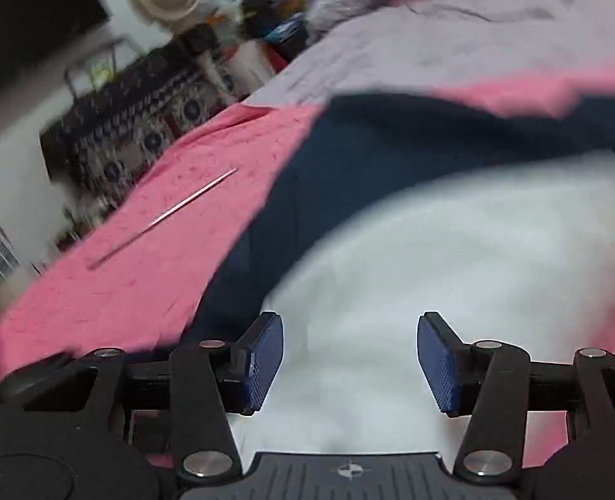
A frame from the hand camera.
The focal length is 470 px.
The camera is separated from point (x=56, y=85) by 154.7 centimeters.
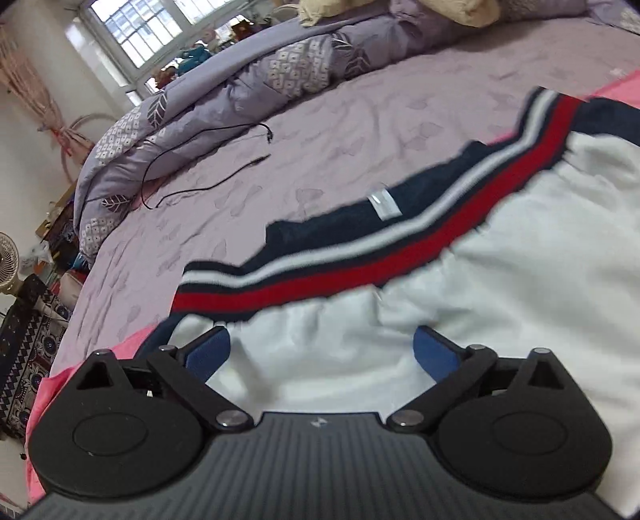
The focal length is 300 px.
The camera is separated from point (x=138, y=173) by 65.6 centimeters.
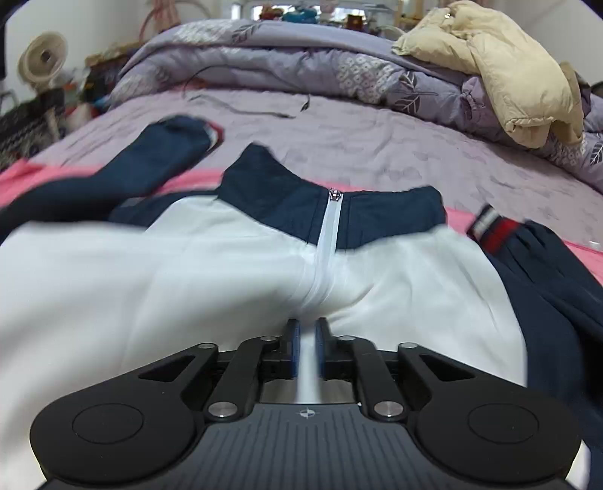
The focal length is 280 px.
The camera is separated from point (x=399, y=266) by 15.9 centimeters.
